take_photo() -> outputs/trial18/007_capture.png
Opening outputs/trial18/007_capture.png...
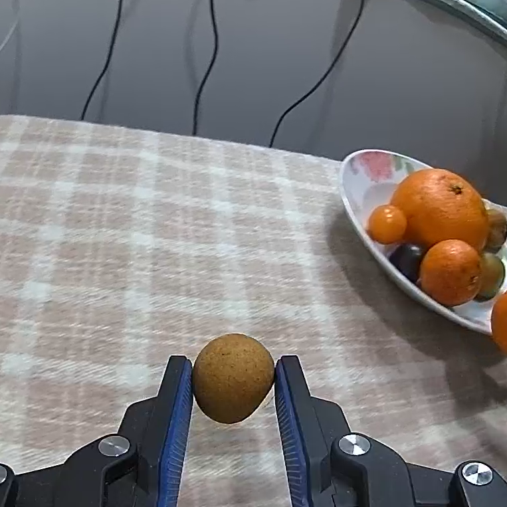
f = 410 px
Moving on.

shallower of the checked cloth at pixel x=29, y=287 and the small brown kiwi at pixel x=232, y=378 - the small brown kiwi
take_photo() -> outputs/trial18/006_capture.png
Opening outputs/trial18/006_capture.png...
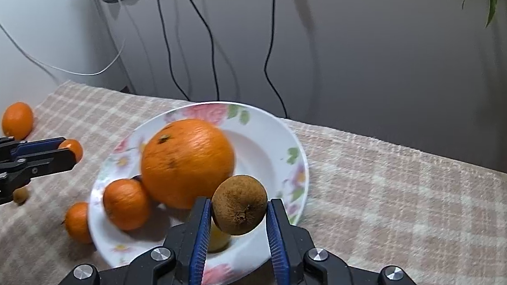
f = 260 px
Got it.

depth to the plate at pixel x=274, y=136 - 21 cm
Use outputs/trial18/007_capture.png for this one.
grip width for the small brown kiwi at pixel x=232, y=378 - 2 cm
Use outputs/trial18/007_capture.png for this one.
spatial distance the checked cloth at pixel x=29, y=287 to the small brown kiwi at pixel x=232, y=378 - 11 cm
